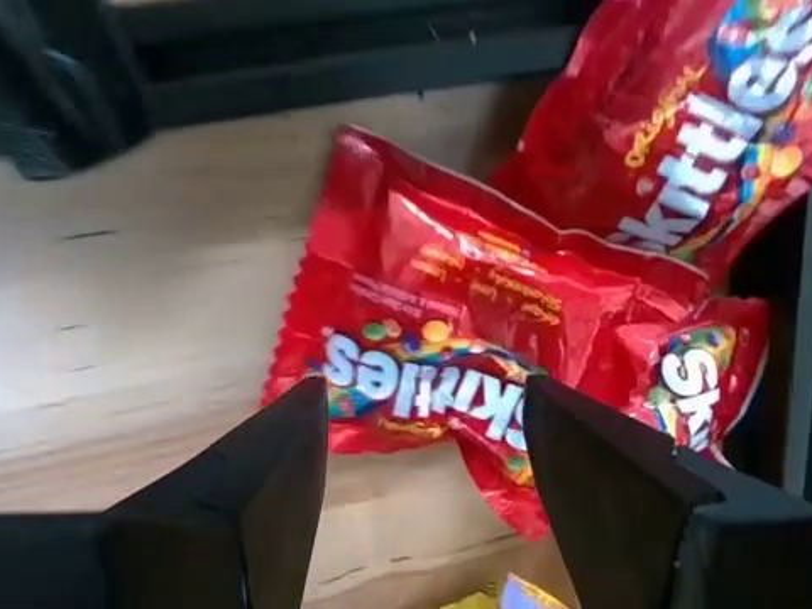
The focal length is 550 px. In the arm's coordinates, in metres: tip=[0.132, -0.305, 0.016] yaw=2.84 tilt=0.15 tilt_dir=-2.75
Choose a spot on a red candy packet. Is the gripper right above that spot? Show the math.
Red candy packet: pixel (449, 366)
Going straight down, the gripper lands at: (426, 378)
Error right in the picture ≈ 0.004 m
Error up in the picture ≈ 0.002 m
Picture right, in the arm's axes = (cos(yaw), sin(yaw)) = (cos(2.84), sin(2.84)) = (-0.955, 0.297)
Picture up, in the arm's axes = (-sin(yaw), cos(yaw)) = (-0.297, -0.955)
Move = error right × picture right + error up × picture up = 0.004 × (-0.955, 0.297) + 0.002 × (-0.297, -0.955) = (-0.004, -0.001) m
Target = tip + move = (0.132, -0.305) + (-0.004, -0.001) = (0.128, -0.306) m
Length of the move = √((-0.004)² + (-0.001)²) = 0.004 m
Lined up (within 0.02 m)? 0.004 < 0.02, so yes
